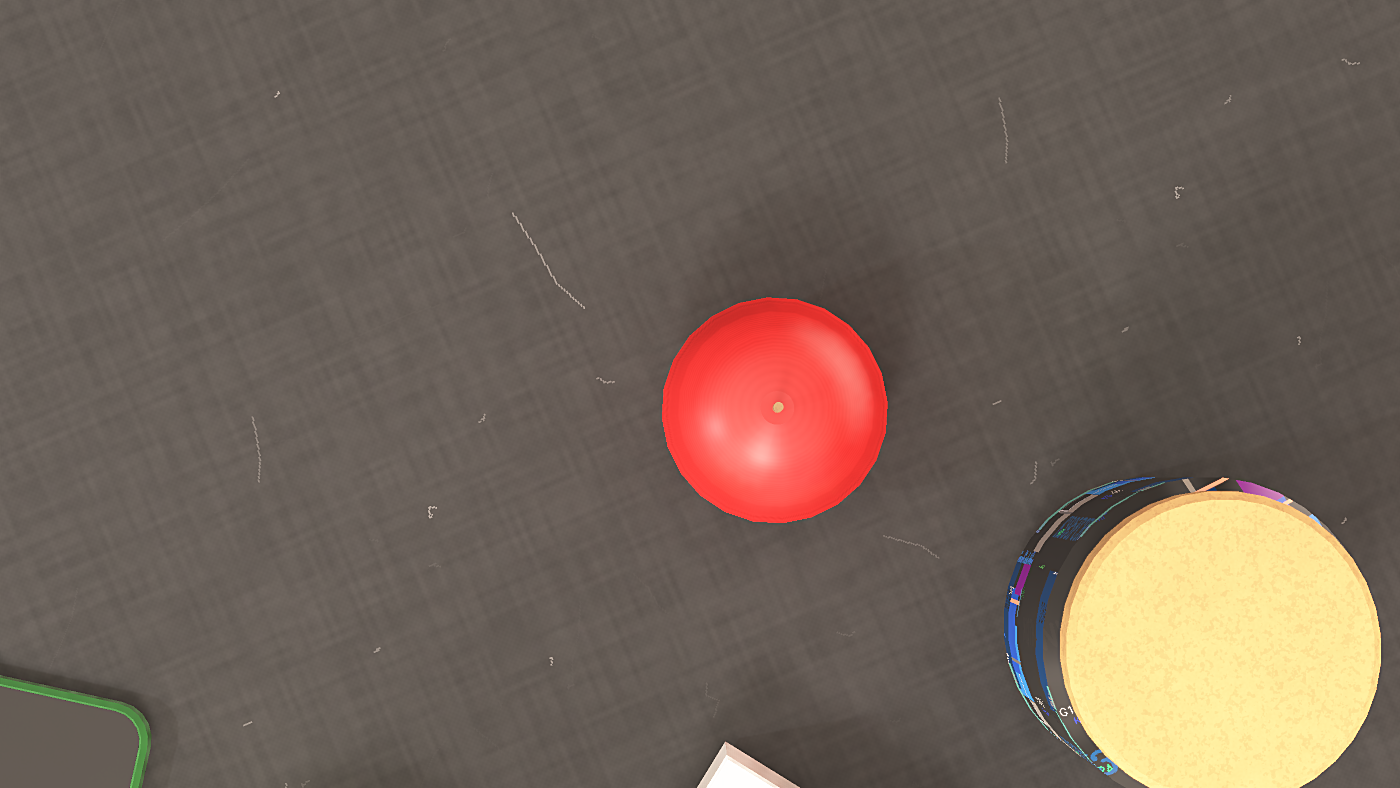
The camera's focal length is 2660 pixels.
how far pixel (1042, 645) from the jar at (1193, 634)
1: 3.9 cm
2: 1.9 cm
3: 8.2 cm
1
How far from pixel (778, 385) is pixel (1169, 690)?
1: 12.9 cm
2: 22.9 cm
1
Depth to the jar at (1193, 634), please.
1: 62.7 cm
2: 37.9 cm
1
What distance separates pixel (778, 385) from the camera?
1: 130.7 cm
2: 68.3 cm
2
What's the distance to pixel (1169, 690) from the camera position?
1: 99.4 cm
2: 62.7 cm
2
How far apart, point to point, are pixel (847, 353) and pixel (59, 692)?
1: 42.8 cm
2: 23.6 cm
2
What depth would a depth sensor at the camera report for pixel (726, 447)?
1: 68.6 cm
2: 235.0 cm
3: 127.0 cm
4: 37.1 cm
1
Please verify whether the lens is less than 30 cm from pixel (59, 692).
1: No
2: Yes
1
